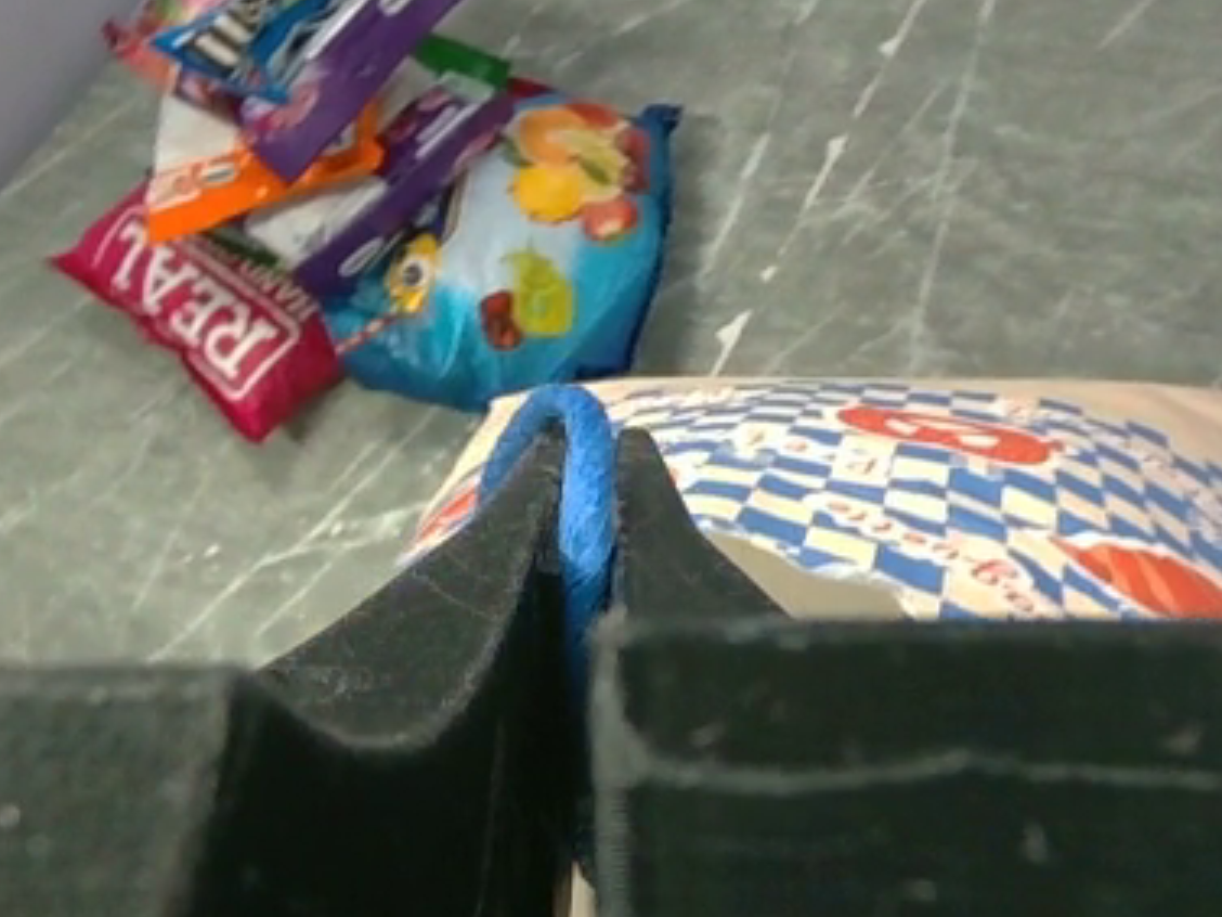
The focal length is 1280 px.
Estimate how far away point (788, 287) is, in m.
0.633
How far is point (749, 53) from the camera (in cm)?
72.4
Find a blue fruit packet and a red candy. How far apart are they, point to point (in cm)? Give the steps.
Blue fruit packet: pixel (518, 287), depth ≈ 61.2 cm
Red candy: pixel (245, 330), depth ≈ 64.7 cm
Gap in the image plane ≈ 14.4 cm
Depth gap = 64.7 − 61.2 = 3.5 cm
Total distance = √(gap in the image plane² + depth gap²) = √(14.4² + 3.5²) = 14.8 cm
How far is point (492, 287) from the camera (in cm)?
61.0
